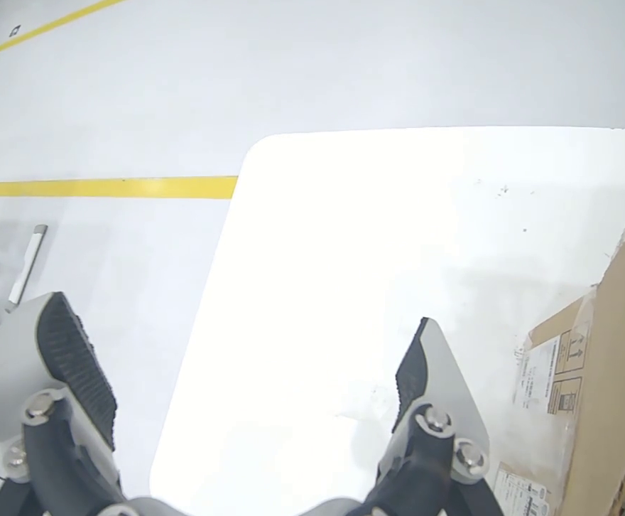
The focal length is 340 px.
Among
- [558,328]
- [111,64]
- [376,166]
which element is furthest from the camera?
[111,64]

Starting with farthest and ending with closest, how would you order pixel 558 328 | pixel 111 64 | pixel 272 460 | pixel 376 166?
1. pixel 111 64
2. pixel 376 166
3. pixel 272 460
4. pixel 558 328

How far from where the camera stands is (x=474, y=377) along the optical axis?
38.6cm

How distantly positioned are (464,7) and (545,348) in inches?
61.48

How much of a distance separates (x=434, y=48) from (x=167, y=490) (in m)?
1.597

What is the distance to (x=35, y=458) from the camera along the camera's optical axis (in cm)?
5.9

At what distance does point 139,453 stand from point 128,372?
0.294m

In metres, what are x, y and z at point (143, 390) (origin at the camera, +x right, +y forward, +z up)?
(-0.600, 1.090, -0.472)

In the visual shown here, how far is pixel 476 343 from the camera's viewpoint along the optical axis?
1.312 ft

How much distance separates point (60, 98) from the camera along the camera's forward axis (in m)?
1.970

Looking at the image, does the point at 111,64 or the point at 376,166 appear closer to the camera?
the point at 376,166

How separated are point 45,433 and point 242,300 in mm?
418

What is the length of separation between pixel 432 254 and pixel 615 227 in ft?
0.617

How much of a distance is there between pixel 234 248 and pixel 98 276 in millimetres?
1156

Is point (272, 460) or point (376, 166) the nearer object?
point (272, 460)

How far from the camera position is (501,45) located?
4.389ft

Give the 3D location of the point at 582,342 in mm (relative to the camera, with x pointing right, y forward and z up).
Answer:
(182, 250, -57)

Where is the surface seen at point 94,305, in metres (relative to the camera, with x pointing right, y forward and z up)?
(-0.911, 1.280, -0.190)

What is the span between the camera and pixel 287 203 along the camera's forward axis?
0.525 metres

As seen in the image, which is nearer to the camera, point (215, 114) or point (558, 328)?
point (558, 328)

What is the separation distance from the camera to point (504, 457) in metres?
0.335

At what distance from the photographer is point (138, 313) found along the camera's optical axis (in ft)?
4.006

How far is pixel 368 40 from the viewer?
58.92 inches
